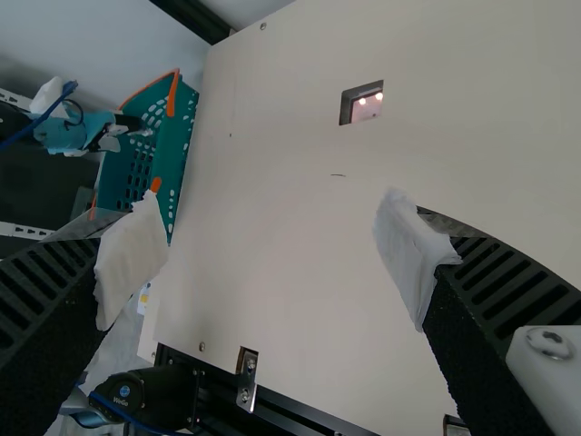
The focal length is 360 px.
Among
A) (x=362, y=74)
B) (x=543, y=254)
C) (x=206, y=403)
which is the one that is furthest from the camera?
(x=206, y=403)

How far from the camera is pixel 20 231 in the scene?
1.058m

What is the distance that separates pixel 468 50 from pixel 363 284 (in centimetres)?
28.2

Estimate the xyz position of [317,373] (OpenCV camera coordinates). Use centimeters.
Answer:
(3.1, 18.5, 42.2)

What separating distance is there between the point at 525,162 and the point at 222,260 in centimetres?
43.4

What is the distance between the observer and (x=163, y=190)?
0.680 metres

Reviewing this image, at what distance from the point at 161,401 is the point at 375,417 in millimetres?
319

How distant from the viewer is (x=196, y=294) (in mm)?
609

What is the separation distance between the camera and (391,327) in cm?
37.7

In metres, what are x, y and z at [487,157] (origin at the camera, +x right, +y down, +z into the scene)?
(0.194, -0.059, 0.350)

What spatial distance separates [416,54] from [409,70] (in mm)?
20

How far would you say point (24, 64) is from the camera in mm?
1058

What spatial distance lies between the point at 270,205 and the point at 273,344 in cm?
19.7

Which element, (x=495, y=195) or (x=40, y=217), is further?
(x=40, y=217)

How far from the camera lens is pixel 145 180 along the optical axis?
0.886 m

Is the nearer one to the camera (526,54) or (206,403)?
(526,54)

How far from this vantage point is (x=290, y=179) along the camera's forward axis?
0.520 metres

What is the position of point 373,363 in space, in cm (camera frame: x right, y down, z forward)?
(8.8, 15.7, 38.1)

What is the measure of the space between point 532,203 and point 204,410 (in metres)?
0.517

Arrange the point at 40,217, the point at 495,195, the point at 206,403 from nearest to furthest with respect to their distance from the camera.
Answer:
the point at 495,195 < the point at 206,403 < the point at 40,217

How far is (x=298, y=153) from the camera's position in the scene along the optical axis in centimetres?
52.0

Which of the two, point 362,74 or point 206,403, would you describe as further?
point 206,403

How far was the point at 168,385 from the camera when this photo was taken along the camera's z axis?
21.12 inches
